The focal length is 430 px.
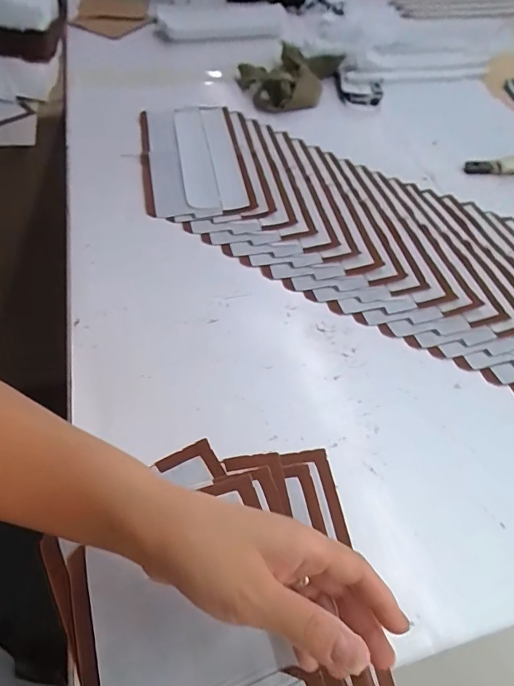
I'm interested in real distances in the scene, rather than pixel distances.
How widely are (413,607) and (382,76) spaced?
72.0 centimetres

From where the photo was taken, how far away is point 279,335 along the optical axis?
0.40m

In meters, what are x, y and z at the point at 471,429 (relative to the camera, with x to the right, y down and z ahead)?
(0.176, 0.071, 0.350)

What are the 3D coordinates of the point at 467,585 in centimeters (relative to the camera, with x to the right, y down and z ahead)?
(14.0, 16.1, 28.4)

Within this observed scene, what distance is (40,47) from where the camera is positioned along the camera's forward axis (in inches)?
23.30

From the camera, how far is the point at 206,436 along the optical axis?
33.2cm

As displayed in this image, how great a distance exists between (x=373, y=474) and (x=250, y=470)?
94 mm

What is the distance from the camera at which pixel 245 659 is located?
239 mm

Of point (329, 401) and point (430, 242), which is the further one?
point (430, 242)

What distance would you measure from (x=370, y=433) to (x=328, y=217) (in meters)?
0.25

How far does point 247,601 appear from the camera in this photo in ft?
0.60

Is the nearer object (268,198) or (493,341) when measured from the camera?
(493,341)

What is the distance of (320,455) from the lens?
32.8 cm

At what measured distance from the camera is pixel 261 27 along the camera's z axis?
74.7cm

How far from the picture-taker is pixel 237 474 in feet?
1.02

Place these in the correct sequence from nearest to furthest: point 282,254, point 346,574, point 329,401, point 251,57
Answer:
1. point 346,574
2. point 329,401
3. point 282,254
4. point 251,57

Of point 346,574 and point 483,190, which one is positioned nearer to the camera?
point 346,574

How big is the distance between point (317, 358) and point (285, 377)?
3.7cm

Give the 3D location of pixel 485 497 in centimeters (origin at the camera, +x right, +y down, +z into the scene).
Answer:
(17.1, 11.5, 32.0)

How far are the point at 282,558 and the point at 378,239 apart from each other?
1.147ft

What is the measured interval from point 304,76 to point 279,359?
0.47 metres

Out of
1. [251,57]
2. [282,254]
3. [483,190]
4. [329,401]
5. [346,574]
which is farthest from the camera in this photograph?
[251,57]

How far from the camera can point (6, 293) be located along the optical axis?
3.002 ft
